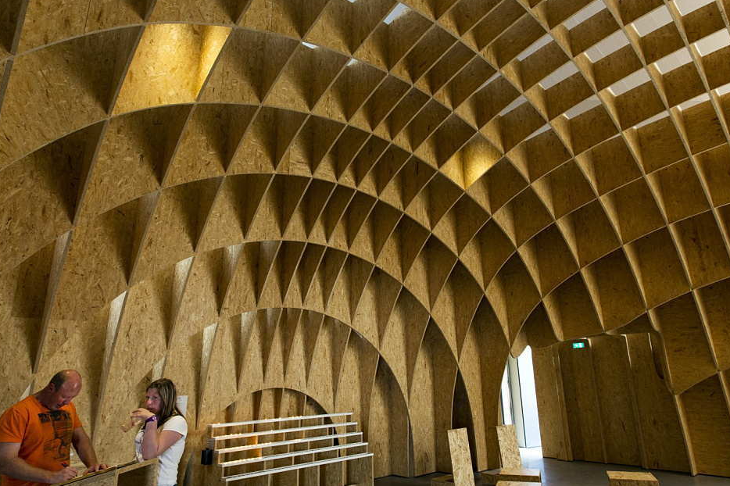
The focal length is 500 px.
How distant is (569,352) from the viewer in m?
22.2

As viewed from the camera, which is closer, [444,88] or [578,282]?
[444,88]

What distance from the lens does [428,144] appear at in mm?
13857

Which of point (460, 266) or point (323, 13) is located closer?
point (323, 13)

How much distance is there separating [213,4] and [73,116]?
9.08ft

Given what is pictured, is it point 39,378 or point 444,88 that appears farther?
point 444,88

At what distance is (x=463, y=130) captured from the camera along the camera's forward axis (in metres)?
13.7

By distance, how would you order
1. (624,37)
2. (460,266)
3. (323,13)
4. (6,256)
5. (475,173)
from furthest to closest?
(460,266) > (475,173) > (624,37) > (323,13) > (6,256)

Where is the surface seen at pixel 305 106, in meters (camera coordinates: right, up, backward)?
(-1.26, 2.86, -10.35)

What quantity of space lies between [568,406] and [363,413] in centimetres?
1009

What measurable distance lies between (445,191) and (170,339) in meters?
9.03

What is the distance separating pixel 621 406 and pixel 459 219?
1091cm

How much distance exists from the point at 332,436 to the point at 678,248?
12272mm

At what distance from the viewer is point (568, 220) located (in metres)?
17.2

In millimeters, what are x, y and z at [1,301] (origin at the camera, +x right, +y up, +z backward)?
(-6627, -1061, -8763)

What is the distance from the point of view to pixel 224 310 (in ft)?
41.3

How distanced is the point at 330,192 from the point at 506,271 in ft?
29.8

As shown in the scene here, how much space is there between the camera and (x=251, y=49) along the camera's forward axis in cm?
952

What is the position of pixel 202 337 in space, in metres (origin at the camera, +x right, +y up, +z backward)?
(-4.37, -2.52, -13.10)

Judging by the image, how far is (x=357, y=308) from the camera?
16.1 m

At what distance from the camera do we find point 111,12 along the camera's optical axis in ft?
21.9

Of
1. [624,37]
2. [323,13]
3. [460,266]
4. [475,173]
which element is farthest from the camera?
[460,266]

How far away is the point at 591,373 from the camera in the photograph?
21375mm
